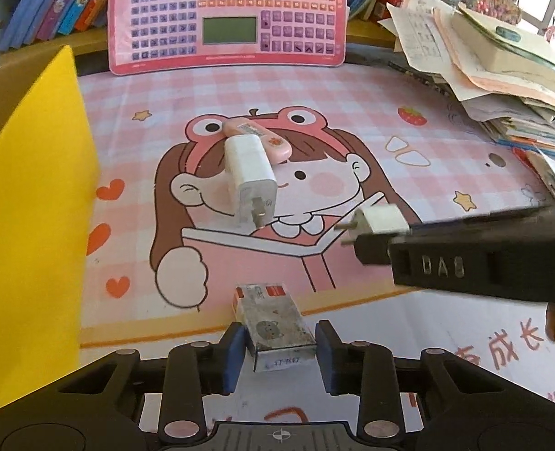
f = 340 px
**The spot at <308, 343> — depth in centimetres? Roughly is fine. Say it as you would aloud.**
fourteen centimetres

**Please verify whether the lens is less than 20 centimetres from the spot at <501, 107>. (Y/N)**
N

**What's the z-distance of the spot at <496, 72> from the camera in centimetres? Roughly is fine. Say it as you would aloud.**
thirty-two centimetres

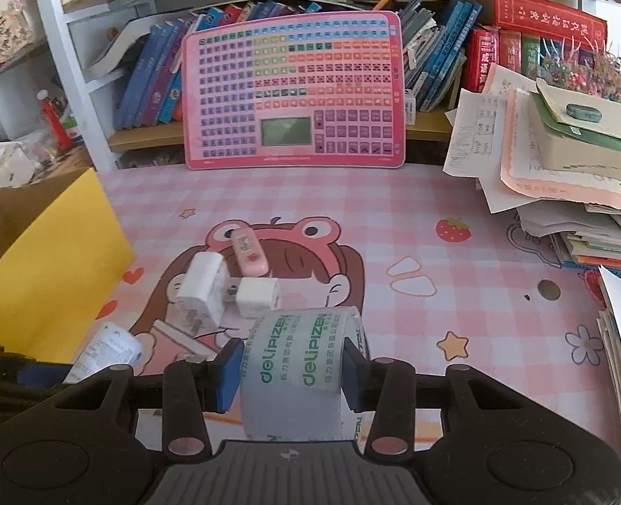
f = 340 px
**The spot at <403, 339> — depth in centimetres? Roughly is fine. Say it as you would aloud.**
twenty-five centimetres

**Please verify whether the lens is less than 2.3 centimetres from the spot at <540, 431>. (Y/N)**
N

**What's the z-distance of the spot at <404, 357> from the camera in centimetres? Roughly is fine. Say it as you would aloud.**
twenty-four centimetres

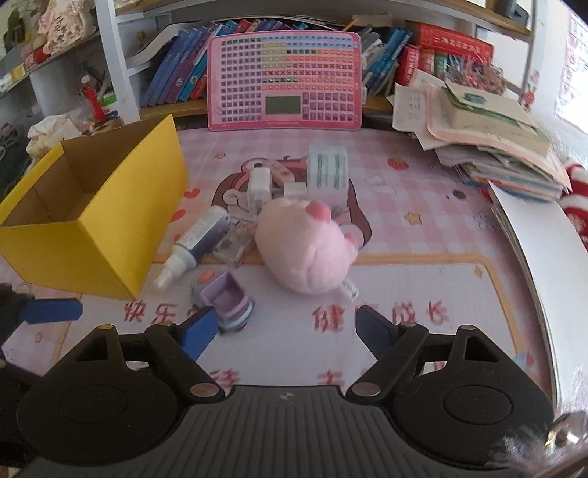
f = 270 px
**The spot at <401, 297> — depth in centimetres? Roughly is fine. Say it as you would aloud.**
twenty-six centimetres

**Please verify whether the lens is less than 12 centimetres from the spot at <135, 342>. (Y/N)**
Y

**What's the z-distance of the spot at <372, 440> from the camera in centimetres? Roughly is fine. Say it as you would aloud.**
four centimetres

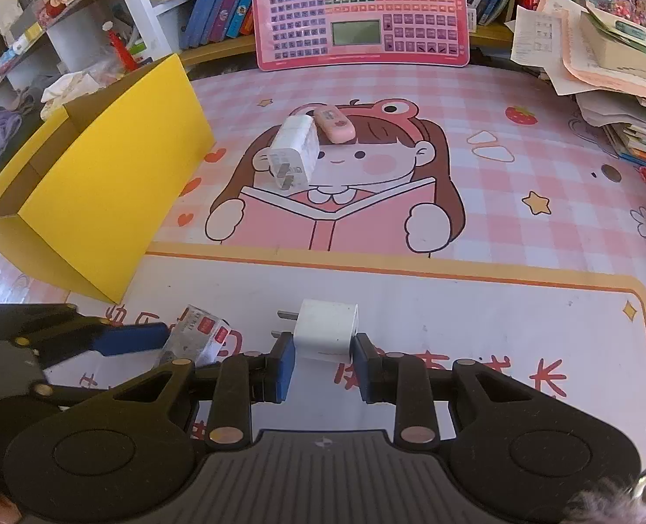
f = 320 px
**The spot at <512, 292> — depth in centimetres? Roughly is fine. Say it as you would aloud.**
eighteen centimetres

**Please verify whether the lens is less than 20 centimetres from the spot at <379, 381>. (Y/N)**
Y

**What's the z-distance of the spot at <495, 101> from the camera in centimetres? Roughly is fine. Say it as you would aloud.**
thirty centimetres

